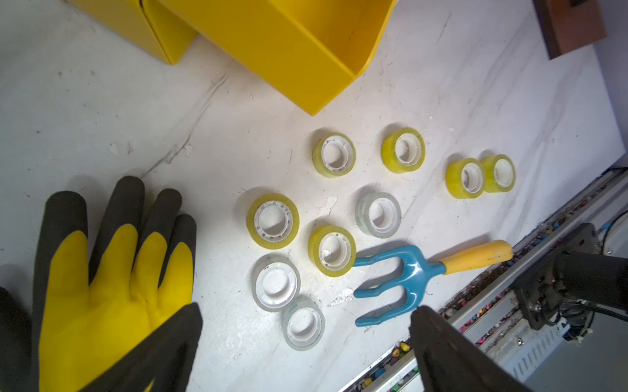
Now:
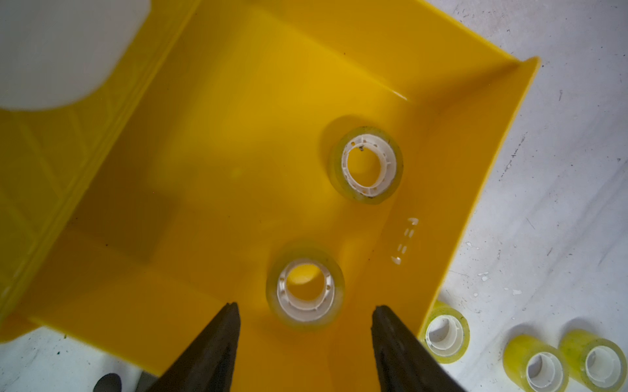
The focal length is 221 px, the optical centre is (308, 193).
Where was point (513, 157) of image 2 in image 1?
[444, 28]
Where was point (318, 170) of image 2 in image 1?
out of view
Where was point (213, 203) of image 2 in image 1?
out of view
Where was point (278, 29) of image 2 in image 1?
out of view
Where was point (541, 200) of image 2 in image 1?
[462, 63]
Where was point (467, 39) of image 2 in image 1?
out of view
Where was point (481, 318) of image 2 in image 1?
[429, 148]
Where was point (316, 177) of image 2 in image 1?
out of view
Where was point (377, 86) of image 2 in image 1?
out of view
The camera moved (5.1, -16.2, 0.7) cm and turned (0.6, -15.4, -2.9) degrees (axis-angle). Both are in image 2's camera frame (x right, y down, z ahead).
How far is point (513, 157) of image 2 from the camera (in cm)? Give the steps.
Same point in image 1: (444, 28)
Lens distortion: small, but non-square pixels can throw off triangulation
Estimated depth ≈ 23.6 cm
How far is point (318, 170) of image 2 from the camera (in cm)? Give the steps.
Same point in image 1: out of view, so can't triangulate
Estimated depth ≈ 14.8 cm
